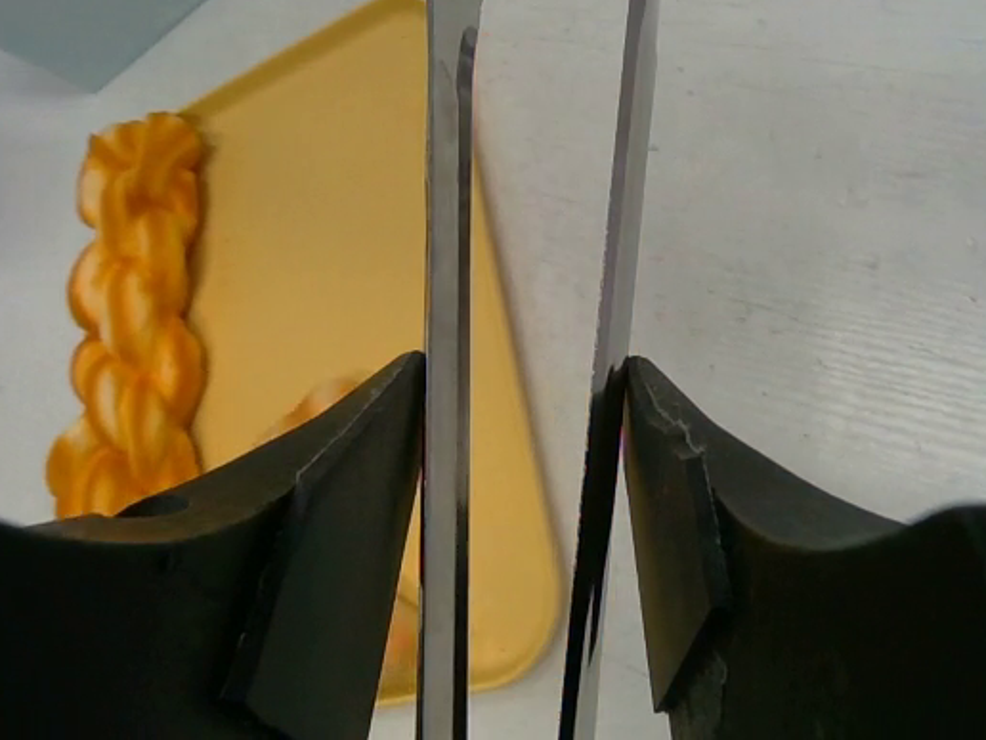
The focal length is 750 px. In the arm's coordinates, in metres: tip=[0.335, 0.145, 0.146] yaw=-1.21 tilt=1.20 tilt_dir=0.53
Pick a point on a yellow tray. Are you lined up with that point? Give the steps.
Yellow tray: pixel (314, 205)
Going straight down, the gripper lands at: (692, 433)
Offset right in the image ≈ -0.182 m
Offset up in the image ≈ 0.116 m
Image right, in the arm's axes = (cos(yaw), sin(yaw)) = (cos(-1.21), sin(-1.21)) = (0.353, -0.936)
Image up, in the arm's axes = (-sin(yaw), cos(yaw)) = (0.936, 0.353)
Move = offset right × image right + offset up × image up = -0.182 × (0.353, -0.936) + 0.116 × (0.936, 0.353) = (0.044, 0.211) m
Goal = tip + move = (0.335, 0.145) + (0.044, 0.211) = (0.379, 0.356) m
Distance to move = √(0.044² + 0.211²) = 0.216 m
Lined up (within 0.02 m)? 0.216 ≥ 0.02, so no
